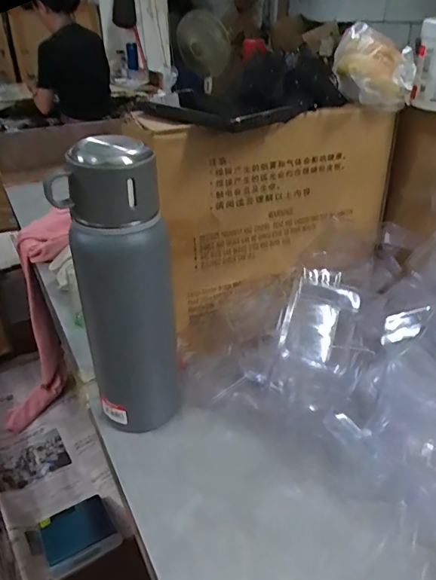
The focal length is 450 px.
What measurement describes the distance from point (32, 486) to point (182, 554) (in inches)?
22.79

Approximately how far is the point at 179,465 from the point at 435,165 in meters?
0.41

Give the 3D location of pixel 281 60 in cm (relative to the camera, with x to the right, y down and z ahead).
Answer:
(6.1, -22.1, 43.7)

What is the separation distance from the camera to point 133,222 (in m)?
0.35

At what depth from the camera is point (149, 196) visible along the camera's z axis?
35.3cm

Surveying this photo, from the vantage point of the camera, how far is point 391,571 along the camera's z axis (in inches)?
13.35

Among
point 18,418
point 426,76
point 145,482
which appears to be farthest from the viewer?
point 18,418

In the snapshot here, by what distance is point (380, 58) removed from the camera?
0.45 meters

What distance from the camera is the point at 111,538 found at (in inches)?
27.25

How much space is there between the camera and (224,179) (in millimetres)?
463

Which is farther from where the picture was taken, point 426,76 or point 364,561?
point 426,76

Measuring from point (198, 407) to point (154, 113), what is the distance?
12.45 inches

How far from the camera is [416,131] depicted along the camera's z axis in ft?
1.63

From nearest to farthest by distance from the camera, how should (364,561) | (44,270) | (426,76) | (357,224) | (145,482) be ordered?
(364,561), (145,482), (426,76), (357,224), (44,270)

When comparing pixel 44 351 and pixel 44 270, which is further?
pixel 44 351

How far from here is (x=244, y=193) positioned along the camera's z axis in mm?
480

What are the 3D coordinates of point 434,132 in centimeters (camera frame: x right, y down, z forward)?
(23.1, -16.9, 48.4)

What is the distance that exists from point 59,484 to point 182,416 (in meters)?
0.48

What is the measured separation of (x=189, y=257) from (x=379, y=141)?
0.25 m

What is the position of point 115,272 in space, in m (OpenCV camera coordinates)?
(-0.088, -0.015, 0.387)

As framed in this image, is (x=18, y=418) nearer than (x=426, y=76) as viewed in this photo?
No

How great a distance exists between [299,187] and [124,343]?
0.828 ft

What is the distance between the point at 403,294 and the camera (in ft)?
1.58
